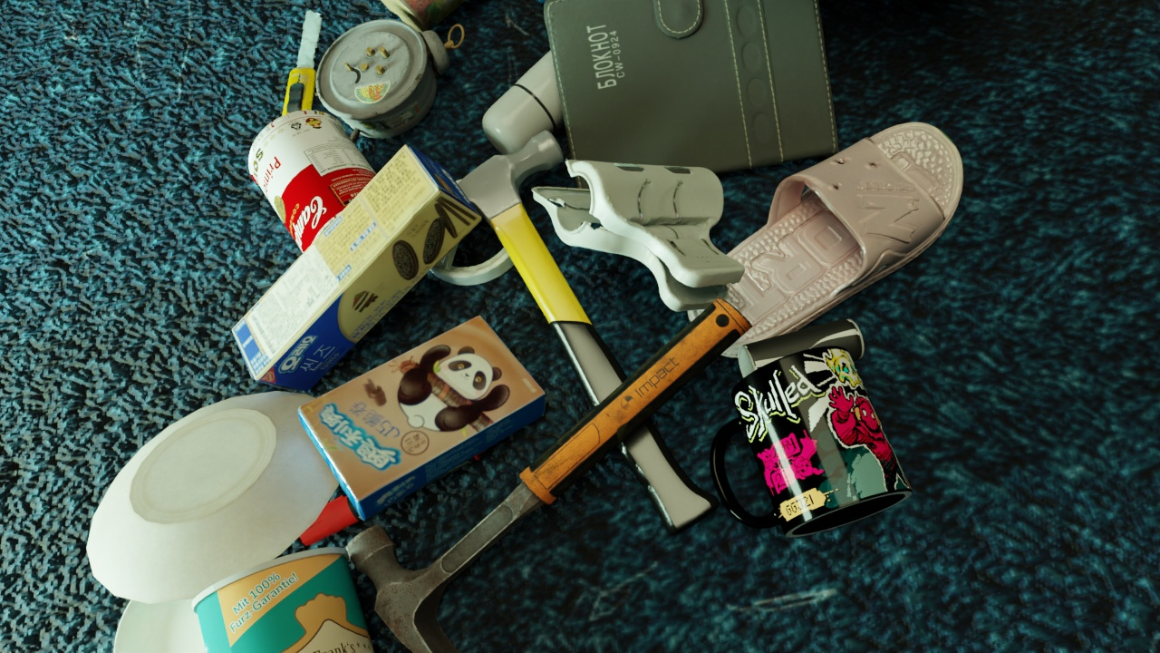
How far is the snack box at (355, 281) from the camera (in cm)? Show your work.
Endpoints: (451, 176), (252, 377)
Actual span: about 21.4 cm
Apparent span = sqrt((451 - 252)^2 + (377 - 176)^2) = 283 px
Focal length: about 830 px
Distance from the camera = focal length * actual span / apparent span = 830 * 21.4 / 283 = 62.8 cm
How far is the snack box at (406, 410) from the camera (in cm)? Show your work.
Endpoints: (329, 468), (518, 360)
Actual span: about 15.5 cm
Apparent span = sqrt((518 - 329)^2 + (468 - 360)^2) = 218 px
Distance from the camera = focal length * actual span / apparent span = 830 * 15.5 / 218 = 59.0 cm
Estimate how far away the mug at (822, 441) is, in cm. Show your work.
Endpoints: (761, 367), (831, 528)
Actual span: about 11.6 cm
Apparent span = sqrt((831 - 761)^2 + (528 - 367)^2) = 176 px
Distance from the camera = focal length * actual span / apparent span = 830 * 11.6 / 176 = 54.7 cm
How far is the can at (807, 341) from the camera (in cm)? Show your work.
Endpoints: (737, 356), (863, 337)
Actual span: about 8.9 cm
Apparent span = sqrt((863 - 737)^2 + (356 - 337)^2) = 127 px
Distance from the camera = focal length * actual span / apparent span = 830 * 8.9 / 127 = 58.2 cm
